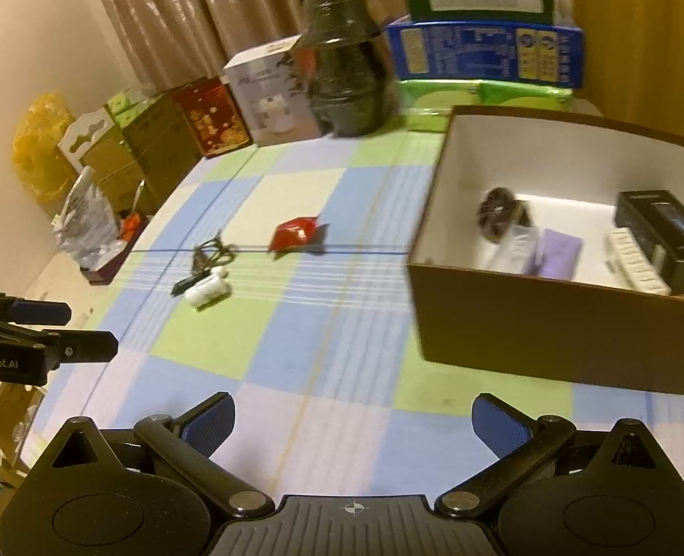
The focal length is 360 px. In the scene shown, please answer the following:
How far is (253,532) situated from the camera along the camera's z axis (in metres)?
0.046

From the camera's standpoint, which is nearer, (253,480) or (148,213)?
(253,480)

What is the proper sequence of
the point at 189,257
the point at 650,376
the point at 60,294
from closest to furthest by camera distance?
1. the point at 650,376
2. the point at 189,257
3. the point at 60,294

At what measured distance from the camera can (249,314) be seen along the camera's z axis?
386mm

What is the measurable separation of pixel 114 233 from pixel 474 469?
50.27 inches

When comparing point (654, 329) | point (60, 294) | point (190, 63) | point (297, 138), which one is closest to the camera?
point (654, 329)

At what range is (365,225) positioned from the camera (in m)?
0.434

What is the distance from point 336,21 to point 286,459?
1.773 feet

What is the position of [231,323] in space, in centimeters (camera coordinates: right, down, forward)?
(-12.0, 4.9, 38.3)

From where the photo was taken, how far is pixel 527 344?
8.95 inches

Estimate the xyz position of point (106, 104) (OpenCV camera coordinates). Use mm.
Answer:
(-1020, -778, 1207)

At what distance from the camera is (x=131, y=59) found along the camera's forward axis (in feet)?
4.740

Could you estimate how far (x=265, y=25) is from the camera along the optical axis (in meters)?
1.298

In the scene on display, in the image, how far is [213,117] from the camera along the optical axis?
0.620 meters

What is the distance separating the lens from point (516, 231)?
0.972ft

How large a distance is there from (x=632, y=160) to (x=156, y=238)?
0.687 metres

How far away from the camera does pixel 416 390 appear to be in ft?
0.918

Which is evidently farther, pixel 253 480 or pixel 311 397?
pixel 311 397

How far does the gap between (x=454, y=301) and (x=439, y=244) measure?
90 mm

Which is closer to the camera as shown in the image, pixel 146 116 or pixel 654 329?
pixel 654 329

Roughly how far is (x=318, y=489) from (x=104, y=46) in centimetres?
228.7

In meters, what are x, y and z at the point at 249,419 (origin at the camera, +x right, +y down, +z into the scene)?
(-0.083, 0.124, 0.298)

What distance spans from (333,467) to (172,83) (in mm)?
2043
